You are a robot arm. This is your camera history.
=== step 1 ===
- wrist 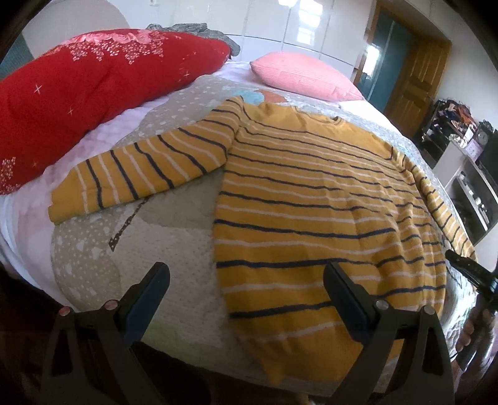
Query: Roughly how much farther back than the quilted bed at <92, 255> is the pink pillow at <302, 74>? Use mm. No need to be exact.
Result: 357
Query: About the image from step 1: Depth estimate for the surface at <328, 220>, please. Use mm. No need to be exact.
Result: 197
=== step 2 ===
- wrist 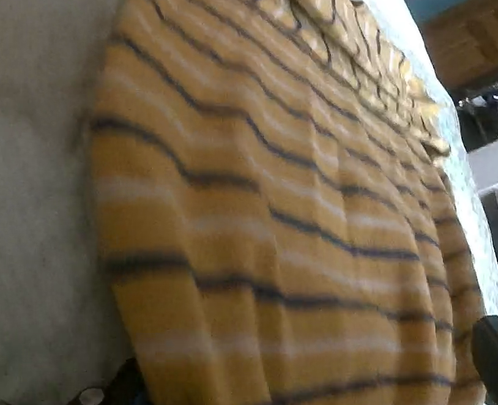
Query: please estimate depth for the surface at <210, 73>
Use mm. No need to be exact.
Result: 165
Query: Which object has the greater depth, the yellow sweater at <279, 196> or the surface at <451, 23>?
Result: surface at <451, 23>
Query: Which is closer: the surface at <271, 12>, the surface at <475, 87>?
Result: surface at <271, 12>
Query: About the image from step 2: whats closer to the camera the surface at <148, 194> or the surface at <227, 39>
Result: surface at <148, 194>
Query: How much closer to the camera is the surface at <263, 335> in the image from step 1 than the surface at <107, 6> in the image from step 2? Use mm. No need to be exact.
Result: 30
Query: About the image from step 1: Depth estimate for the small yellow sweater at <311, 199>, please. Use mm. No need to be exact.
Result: 216
